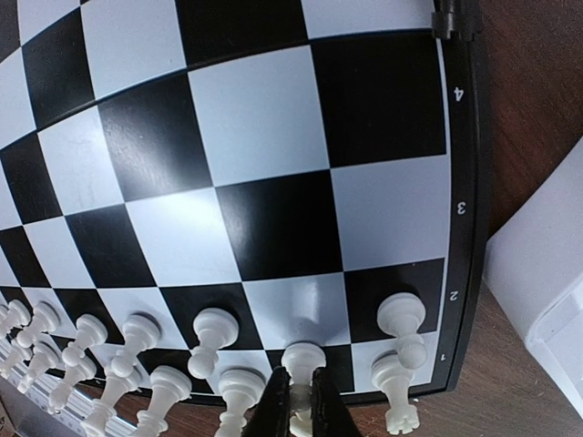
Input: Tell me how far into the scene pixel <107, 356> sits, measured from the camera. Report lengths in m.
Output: 0.121
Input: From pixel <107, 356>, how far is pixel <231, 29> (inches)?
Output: 5.8
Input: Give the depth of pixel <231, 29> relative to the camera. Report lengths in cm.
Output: 6.5
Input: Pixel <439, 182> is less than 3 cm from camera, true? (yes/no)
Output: No.
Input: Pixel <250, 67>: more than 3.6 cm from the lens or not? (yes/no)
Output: Yes.
